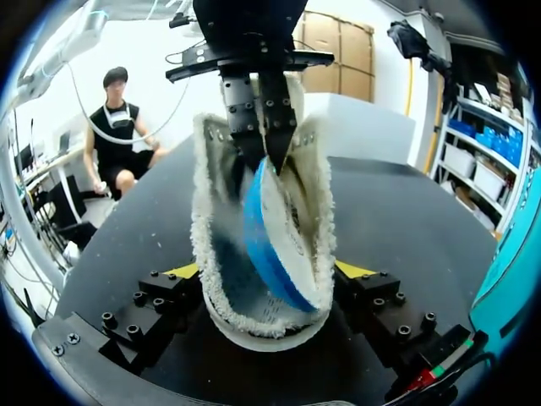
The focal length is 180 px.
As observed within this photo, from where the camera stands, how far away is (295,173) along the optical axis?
123mm

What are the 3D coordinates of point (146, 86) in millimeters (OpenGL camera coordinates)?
(-1133, 1043, -1091)

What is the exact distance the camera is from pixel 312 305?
63 mm

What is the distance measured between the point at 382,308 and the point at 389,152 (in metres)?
0.46

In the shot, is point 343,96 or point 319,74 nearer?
point 343,96

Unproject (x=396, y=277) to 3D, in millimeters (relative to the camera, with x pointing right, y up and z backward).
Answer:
(108, -65, -115)

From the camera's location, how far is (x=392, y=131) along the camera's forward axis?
0.35 meters

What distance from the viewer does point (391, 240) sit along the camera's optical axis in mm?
154

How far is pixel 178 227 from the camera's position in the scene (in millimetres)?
161

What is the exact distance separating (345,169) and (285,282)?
30.3 cm

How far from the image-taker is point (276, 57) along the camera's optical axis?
0.345 feet

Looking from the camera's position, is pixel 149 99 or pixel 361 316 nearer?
pixel 361 316

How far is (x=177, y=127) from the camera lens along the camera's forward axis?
1.37 metres

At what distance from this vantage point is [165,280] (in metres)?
0.07

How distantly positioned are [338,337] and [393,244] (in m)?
0.12

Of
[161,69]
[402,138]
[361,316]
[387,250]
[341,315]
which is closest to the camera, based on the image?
[361,316]

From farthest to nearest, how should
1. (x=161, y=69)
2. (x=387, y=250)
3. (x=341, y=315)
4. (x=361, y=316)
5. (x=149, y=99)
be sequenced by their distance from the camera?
(x=149, y=99), (x=161, y=69), (x=387, y=250), (x=341, y=315), (x=361, y=316)

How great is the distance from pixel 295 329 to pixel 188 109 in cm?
166.7

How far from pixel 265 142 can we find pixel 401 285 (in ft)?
0.53

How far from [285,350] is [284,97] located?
169 millimetres

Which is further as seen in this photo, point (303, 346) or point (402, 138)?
point (402, 138)

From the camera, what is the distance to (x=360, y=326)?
0.06m

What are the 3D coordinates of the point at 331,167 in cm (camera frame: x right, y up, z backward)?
(11.6, 6.4, -32.3)
